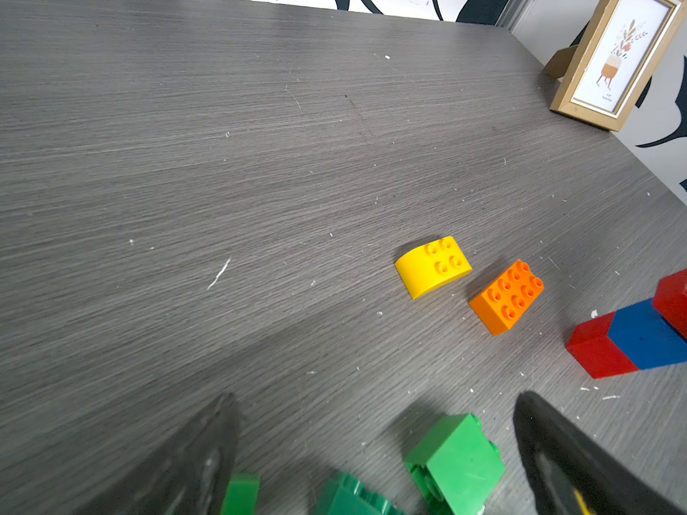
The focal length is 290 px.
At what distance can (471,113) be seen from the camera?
1.265 ft

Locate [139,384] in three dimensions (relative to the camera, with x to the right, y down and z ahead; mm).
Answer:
(-106, 63, 166)

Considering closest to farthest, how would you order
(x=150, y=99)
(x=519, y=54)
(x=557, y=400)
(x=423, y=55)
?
(x=557, y=400) → (x=150, y=99) → (x=423, y=55) → (x=519, y=54)

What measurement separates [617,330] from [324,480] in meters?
0.228

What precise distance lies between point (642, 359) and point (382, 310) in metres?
0.194

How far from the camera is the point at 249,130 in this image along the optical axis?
269 millimetres

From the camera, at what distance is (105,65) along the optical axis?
0.265 m

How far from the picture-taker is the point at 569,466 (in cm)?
6.6

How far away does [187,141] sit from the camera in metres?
0.247

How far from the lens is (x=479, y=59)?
19.01 inches

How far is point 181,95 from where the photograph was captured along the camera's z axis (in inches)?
10.61

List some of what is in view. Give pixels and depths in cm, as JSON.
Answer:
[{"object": "short red brick", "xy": [594, 350], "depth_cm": 21.8}, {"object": "blue brick", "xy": [649, 334], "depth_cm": 18.2}]

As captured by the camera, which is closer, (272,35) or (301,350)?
(301,350)

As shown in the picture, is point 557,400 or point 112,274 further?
point 557,400

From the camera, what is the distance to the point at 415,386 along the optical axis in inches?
7.68

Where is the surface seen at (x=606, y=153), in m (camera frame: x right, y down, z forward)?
(0.449, -0.166, 0.443)

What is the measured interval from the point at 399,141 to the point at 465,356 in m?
0.219

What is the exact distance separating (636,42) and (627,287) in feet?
1.370
